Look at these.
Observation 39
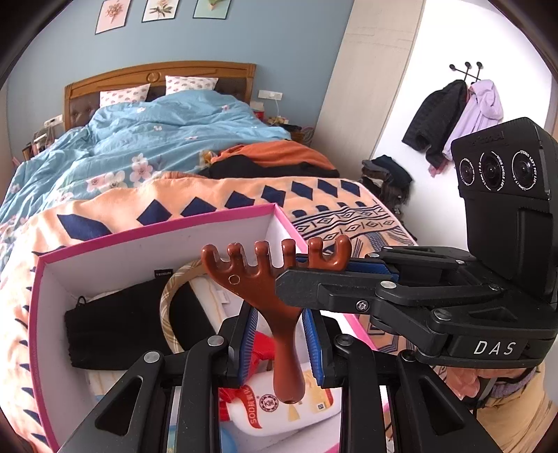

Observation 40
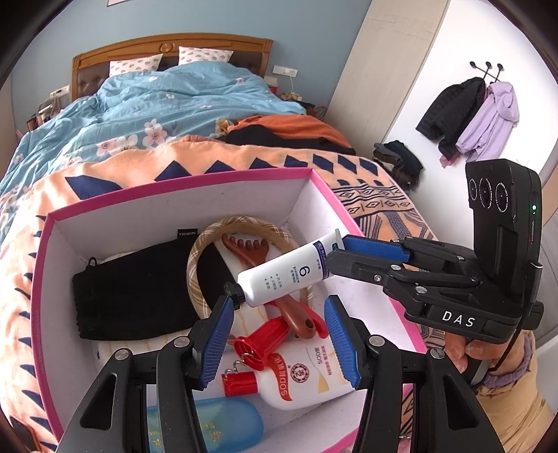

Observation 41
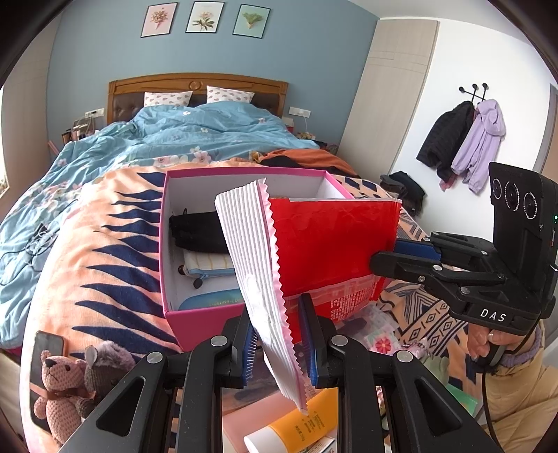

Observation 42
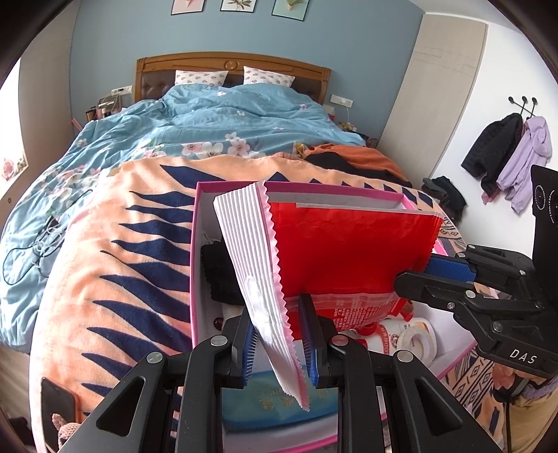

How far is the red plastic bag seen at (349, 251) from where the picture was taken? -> 0.111 m.
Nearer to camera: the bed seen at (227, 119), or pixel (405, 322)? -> Pixel (405, 322).
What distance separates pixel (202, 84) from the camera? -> 1.205 m.
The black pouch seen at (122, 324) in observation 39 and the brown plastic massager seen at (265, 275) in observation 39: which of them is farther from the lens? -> The black pouch.
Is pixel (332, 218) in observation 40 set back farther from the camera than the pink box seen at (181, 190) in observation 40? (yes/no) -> Yes.
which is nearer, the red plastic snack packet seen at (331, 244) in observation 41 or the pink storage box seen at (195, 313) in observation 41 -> The red plastic snack packet.
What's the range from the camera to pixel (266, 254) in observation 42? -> 0.071 m.
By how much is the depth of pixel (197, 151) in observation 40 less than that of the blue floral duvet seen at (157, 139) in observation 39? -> 0.414 m.
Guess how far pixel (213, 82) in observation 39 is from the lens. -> 1.289 m.
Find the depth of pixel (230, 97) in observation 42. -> 1.117 m.
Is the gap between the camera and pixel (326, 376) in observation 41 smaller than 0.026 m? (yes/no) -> No.
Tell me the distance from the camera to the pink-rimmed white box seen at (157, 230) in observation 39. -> 0.190 m.
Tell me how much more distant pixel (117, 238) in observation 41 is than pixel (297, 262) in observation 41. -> 0.182 m.
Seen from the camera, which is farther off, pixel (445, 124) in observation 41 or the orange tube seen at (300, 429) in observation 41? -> Pixel (445, 124) in observation 41.
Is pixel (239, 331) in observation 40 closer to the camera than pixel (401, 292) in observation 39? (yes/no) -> No.
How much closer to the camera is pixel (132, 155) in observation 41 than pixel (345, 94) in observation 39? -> 1.000 m.
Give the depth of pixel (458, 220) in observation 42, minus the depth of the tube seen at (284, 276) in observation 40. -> 1.108 m.
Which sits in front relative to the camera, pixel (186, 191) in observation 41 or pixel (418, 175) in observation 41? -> Pixel (186, 191) in observation 41.
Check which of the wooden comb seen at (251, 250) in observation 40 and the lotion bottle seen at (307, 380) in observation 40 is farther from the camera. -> The wooden comb.
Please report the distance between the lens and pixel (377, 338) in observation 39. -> 0.269 m.
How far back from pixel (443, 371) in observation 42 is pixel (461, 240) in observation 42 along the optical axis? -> 0.326 m.
